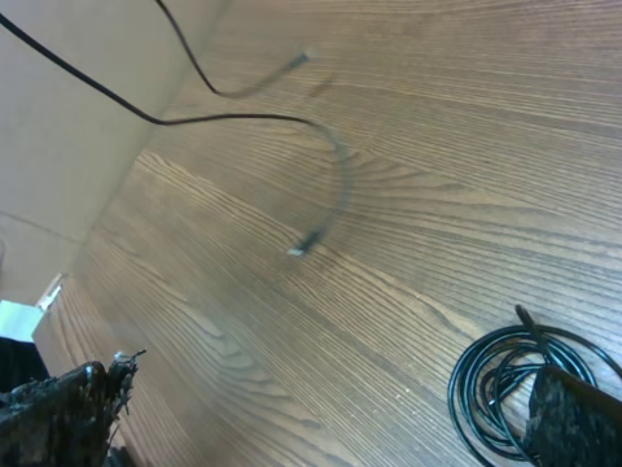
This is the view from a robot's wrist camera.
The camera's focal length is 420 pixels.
### camera to the spot at [344, 374] distance pls
[a] 42.7 centimeters
[b] 19.9 centimeters
a

### the spot at [200, 33] further from lens than the spot at [474, 324]
[a] No
[b] Yes
b

### depth of the spot at [139, 66]
[a] 37.7 centimeters
[b] 81.0 centimeters
b

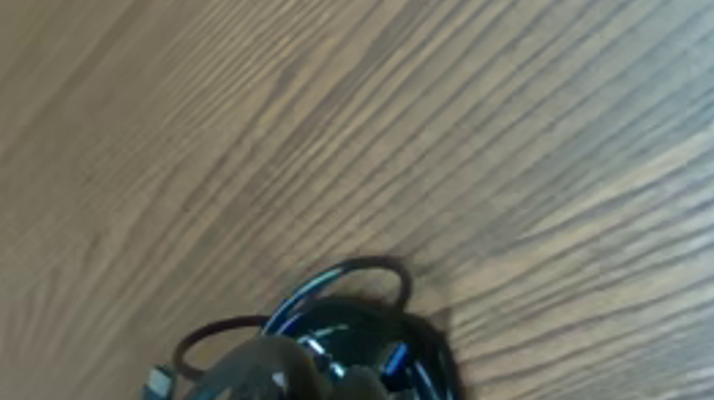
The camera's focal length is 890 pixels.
### camera to the spot at [671, 376] distance pls
[a] 31.1 centimeters
[b] 14.6 centimeters
[c] 66.6 centimeters
a

### the spot at [34, 82] further from lens than the spot at [434, 170]
[a] Yes
[b] No
a

### depth of the spot at [421, 382]
[a] 16.4 centimeters
[b] 35.0 centimeters
b

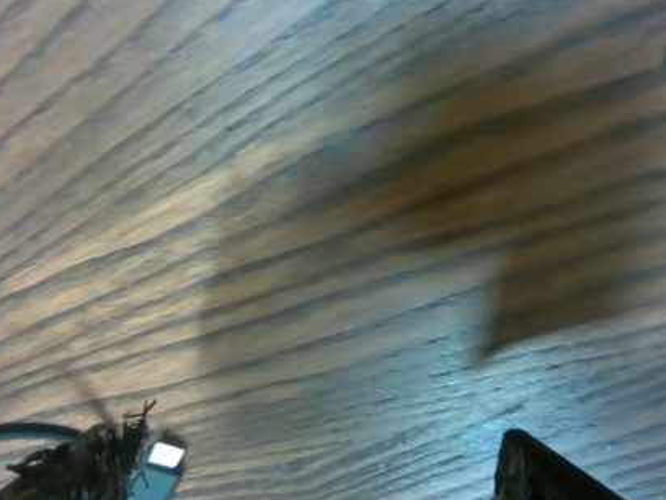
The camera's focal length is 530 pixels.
### camera to the spot at [511, 244] distance pls
[a] 10.5 centimeters
[b] 16.2 centimeters
a

### the spot at [418, 136] further from lens than the spot at [240, 321]
[a] No
[b] Yes
a

### depth of the spot at [410, 373]
[a] 11.9 centimeters
[b] 31.1 centimeters
[c] 19.2 centimeters
a

